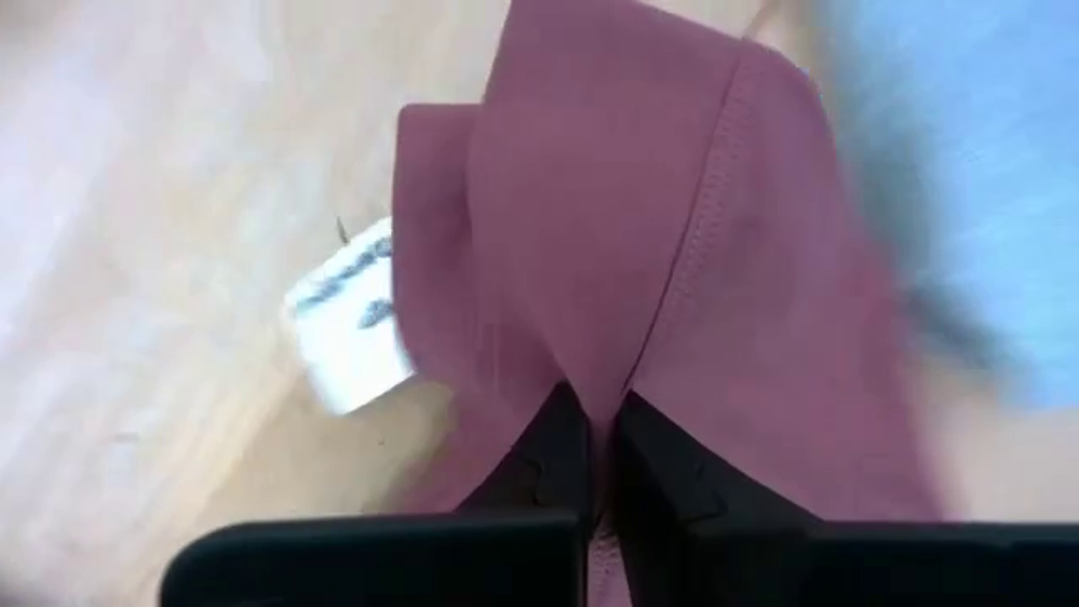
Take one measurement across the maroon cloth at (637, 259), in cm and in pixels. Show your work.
Physical span ≈ 13.3 cm
Endpoints: (395, 259), (879, 259)
Apparent span = 879 − 395 = 484 px
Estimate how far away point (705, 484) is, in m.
0.066
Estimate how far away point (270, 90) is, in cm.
13.5
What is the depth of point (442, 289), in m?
0.133
